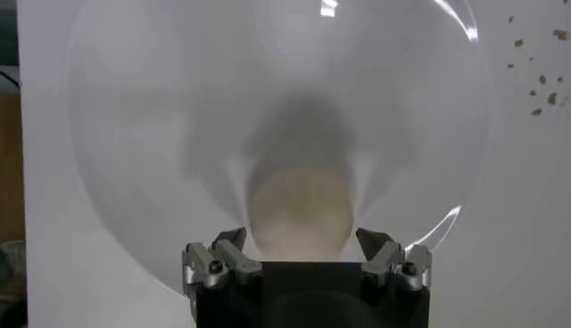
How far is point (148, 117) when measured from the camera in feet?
0.738

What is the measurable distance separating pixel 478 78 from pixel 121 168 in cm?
30.2

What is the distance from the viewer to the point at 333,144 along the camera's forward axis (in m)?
0.246

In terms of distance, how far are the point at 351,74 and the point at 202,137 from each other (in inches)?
5.18

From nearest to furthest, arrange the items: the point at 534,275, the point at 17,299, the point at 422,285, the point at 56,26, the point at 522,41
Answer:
the point at 422,285 → the point at 56,26 → the point at 522,41 → the point at 534,275 → the point at 17,299

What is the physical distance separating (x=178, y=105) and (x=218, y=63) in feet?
0.148

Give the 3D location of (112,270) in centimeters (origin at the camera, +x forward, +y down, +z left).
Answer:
(23.6, 8.6, 14.4)

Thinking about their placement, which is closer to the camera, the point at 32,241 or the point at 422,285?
the point at 422,285

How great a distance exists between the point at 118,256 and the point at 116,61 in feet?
0.499

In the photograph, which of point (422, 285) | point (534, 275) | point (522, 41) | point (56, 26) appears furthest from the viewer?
point (534, 275)

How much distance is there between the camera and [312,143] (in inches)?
9.60

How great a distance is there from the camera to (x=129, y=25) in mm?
209

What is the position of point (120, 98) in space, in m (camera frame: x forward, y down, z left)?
(0.216, -0.050, 0.125)

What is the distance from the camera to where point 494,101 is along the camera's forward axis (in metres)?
0.263

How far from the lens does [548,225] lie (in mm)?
280

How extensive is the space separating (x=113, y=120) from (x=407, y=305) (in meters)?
0.226

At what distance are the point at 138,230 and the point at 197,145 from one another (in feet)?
0.269

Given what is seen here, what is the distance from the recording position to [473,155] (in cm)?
25.4

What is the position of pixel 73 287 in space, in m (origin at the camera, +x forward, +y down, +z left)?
(0.234, 0.099, 0.174)

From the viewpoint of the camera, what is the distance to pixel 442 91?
0.810ft

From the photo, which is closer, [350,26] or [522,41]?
[350,26]

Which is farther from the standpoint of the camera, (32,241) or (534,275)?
(534,275)

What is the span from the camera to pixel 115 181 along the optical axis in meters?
0.222
